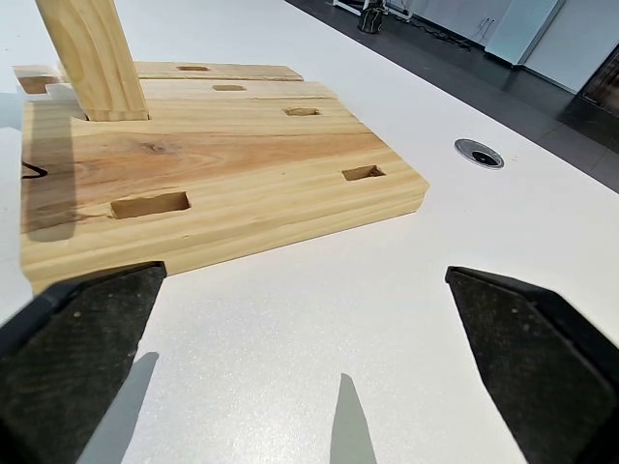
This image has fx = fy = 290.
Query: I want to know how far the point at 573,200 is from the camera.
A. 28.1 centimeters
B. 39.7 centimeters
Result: A. 28.1 centimeters
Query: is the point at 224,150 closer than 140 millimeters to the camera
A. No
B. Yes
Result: A. No
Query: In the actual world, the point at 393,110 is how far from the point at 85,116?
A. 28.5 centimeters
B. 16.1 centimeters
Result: A. 28.5 centimeters
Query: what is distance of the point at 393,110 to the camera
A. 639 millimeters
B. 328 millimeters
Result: B. 328 millimeters
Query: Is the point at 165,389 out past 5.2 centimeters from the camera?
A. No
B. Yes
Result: B. Yes
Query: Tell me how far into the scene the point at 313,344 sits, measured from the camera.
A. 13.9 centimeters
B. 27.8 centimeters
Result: A. 13.9 centimeters
